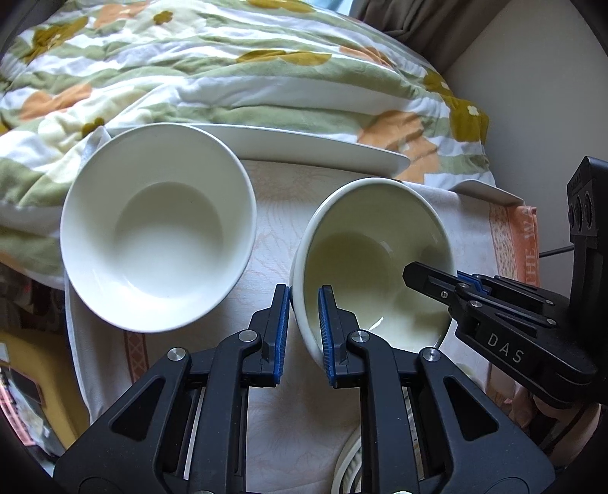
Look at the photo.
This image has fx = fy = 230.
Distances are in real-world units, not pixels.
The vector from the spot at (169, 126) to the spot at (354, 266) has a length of 15 cm.
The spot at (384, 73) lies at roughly 45 cm from the camera.
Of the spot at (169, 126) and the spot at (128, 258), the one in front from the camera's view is the spot at (169, 126).
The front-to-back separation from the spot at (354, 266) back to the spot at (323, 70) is 24 cm.
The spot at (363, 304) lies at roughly 16 cm from the camera.
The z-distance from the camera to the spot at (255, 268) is 16 cm.
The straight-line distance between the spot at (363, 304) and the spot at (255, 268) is 8 cm.
